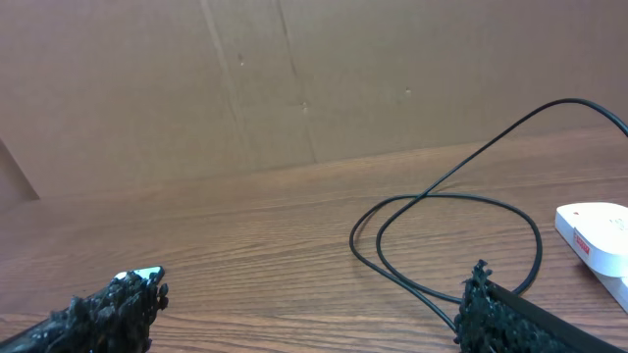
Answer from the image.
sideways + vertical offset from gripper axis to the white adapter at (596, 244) right: 22.6 cm, down: 8.3 cm
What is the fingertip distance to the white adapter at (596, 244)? 27.6 cm
